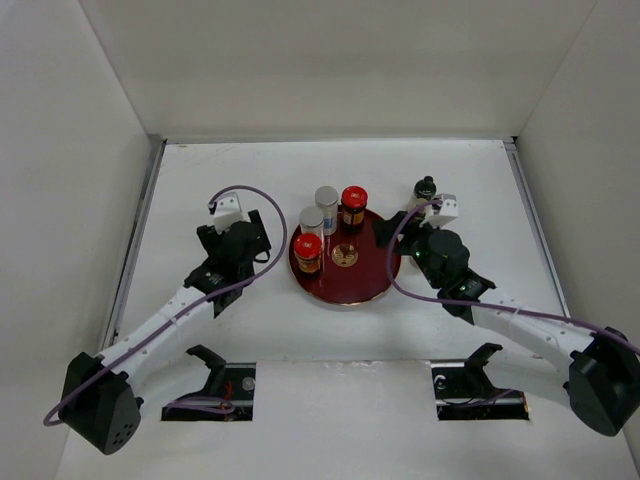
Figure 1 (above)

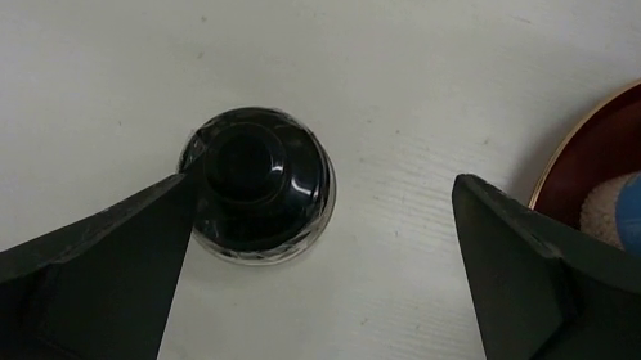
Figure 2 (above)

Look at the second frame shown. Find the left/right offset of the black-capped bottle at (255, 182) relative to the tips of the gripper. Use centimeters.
2.0 cm left
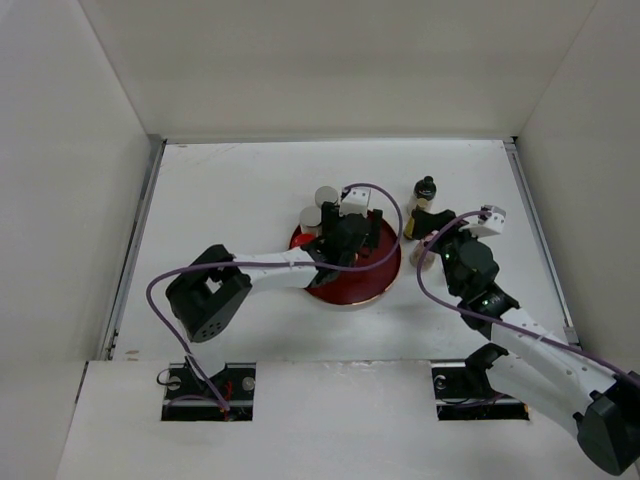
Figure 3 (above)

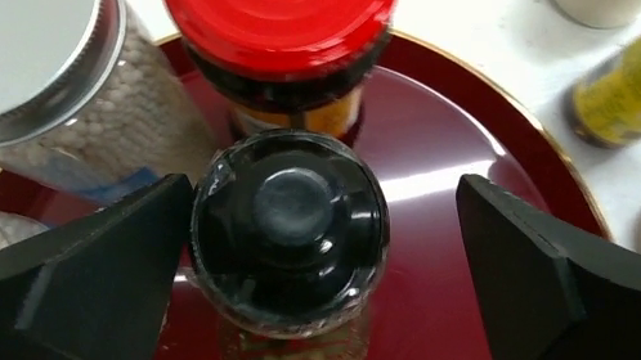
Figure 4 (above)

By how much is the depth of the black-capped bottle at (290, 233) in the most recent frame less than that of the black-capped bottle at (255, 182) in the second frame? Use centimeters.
3.4 cm
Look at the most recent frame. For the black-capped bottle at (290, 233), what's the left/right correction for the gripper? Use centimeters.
0.6 cm left
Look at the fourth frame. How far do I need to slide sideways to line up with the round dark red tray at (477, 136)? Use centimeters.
7.8 cm right
